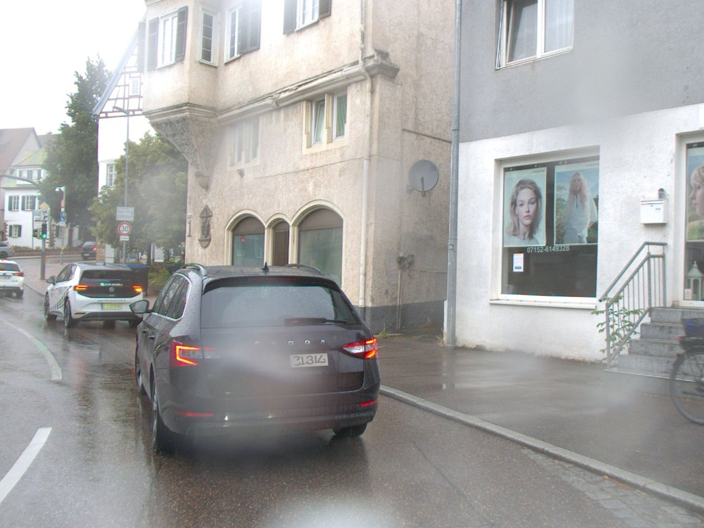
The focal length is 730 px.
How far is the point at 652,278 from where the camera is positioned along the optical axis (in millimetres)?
10278

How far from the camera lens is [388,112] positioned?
15.8m

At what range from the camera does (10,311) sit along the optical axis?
3016 cm

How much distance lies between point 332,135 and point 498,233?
19.0ft

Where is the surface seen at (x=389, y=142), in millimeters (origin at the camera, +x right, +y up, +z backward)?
(820, 2497, -15721)

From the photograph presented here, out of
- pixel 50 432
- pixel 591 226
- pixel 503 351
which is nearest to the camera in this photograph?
pixel 50 432

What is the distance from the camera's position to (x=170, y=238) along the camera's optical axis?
106ft

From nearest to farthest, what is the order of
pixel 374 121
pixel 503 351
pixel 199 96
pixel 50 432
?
pixel 50 432
pixel 503 351
pixel 374 121
pixel 199 96

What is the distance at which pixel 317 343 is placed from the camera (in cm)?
524

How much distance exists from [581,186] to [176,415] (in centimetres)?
840

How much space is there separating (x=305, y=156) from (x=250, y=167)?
2737mm

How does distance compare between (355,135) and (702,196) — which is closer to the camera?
(702,196)

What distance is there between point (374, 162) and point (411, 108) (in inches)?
66.0

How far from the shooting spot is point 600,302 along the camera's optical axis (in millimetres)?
11000

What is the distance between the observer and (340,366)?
532 centimetres

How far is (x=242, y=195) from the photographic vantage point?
805 inches

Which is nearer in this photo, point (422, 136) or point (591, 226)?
point (591, 226)

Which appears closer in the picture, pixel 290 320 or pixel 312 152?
pixel 290 320

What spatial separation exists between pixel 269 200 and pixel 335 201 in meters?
3.10

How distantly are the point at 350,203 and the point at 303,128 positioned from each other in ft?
9.37

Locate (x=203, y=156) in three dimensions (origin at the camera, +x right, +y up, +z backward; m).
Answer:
(-4.38, 3.04, -21.74)

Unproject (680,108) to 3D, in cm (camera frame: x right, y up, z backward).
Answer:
(464, 209, -1008)

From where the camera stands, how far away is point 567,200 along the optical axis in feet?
38.7
